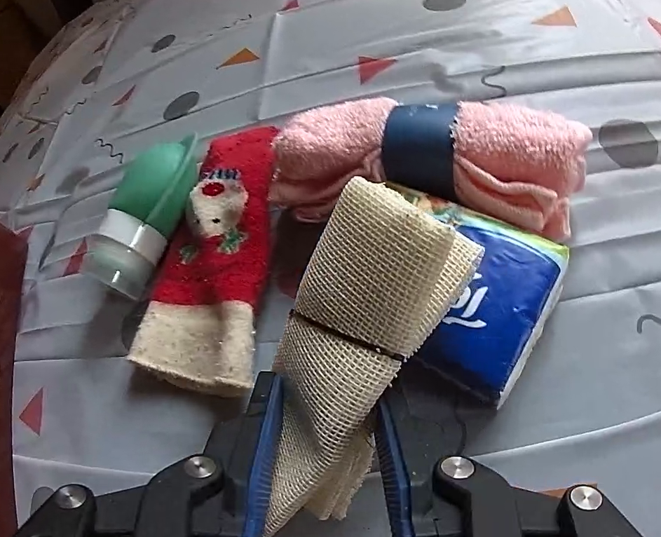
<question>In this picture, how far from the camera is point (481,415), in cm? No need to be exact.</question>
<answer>13 cm.</answer>
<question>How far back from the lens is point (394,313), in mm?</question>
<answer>96 mm.</answer>
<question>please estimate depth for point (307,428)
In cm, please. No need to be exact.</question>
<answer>10 cm.</answer>
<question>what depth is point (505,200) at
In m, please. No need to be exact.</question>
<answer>0.14 m.</answer>
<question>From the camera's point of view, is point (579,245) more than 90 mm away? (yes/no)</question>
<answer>Yes.</answer>
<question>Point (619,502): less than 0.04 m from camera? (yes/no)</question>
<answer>No.</answer>
